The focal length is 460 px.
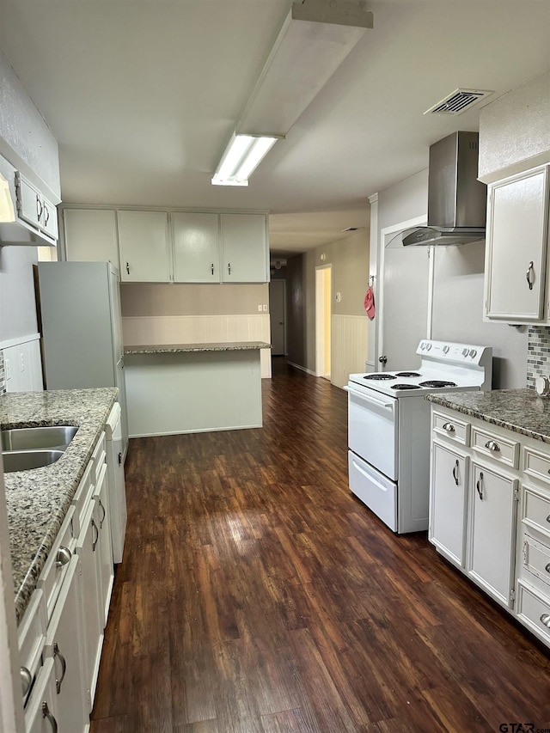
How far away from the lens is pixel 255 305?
283 inches

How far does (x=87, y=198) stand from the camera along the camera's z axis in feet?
14.2

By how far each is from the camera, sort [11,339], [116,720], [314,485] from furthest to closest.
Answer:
[314,485] → [11,339] → [116,720]

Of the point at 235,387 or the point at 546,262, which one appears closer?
the point at 546,262

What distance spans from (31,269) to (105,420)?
1938 mm

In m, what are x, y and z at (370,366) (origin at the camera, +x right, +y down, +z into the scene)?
(0.93, 0.00, 4.54)

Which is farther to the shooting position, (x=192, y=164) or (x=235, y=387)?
(x=235, y=387)

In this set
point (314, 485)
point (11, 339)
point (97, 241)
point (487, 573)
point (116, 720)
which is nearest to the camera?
point (116, 720)

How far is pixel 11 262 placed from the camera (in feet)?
9.74

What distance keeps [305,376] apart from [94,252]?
191 inches

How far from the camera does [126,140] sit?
9.31ft

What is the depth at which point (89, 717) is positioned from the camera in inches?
59.8

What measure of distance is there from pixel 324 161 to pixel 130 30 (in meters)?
1.82

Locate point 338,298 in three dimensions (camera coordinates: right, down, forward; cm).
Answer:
(102, -110, 753)

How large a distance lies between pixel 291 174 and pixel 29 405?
251 centimetres

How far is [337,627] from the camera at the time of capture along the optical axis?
1.96 meters

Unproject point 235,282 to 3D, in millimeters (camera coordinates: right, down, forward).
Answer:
(-437, -922, 5086)

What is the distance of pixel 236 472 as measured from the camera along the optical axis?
3820mm

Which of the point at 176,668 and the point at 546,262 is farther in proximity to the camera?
the point at 546,262

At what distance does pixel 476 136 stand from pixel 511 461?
2035 mm

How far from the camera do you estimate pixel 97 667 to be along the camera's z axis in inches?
65.6

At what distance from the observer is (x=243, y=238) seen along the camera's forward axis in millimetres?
5012

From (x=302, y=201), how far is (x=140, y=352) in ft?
7.15
